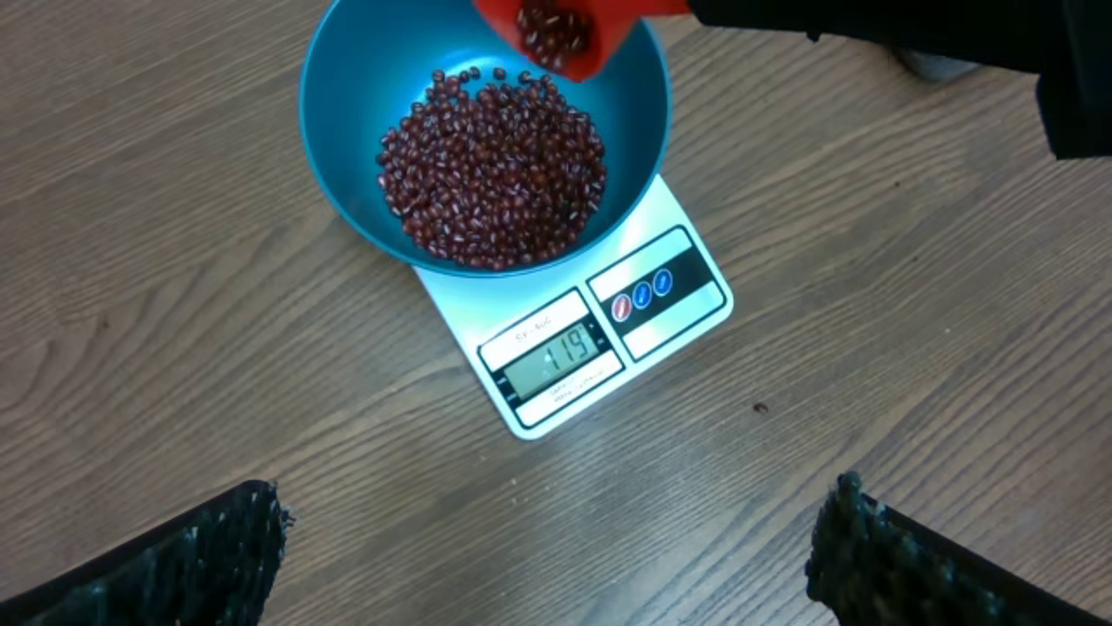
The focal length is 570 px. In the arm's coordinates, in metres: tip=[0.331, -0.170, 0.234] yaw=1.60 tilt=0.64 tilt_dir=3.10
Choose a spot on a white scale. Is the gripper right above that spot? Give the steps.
White scale: pixel (562, 329)
Spot straight below the gripper: (533, 446)
Gap right in the picture ≈ 0.015 m
Gap up in the picture ≈ 0.067 m
Picture right, in the arm's axes = (cos(yaw), sin(yaw)) = (cos(1.60), sin(1.60)) = (-0.029, 1.000)
Picture up, in the arm's axes = (-sin(yaw), cos(yaw)) = (-1.000, -0.029)
Move = gap right × picture right + gap up × picture up = 0.015 × (-0.029, 1.000) + 0.067 × (-1.000, -0.029) = (-0.067, 0.013) m
Target = tip + move = (0.331, -0.170) + (-0.067, 0.013) = (0.264, -0.157) m
Length of the move = √((-0.067)² + 0.013²) = 0.068 m
Lined up (within 0.02 m)? 0.068 ≥ 0.02, so no
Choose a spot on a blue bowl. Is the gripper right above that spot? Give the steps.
Blue bowl: pixel (388, 40)
Spot straight below the gripper: (533, 446)
Gap right in the picture ≈ -0.079 m
Gap up in the picture ≈ 0.207 m
Picture right, in the arm's axes = (cos(yaw), sin(yaw)) = (cos(1.60), sin(1.60)) = (-0.029, 1.000)
Picture up, in the arm's axes = (-sin(yaw), cos(yaw)) = (-1.000, -0.029)
Move = gap right × picture right + gap up × picture up = -0.079 × (-0.029, 1.000) + 0.207 × (-1.000, -0.029) = (-0.205, -0.085) m
Target = tip + move = (0.331, -0.170) + (-0.205, -0.085) = (0.126, -0.255) m
Length of the move = √((-0.205)² + (-0.085)²) = 0.222 m
Lined up (within 0.02 m)? 0.222 ≥ 0.02, so no
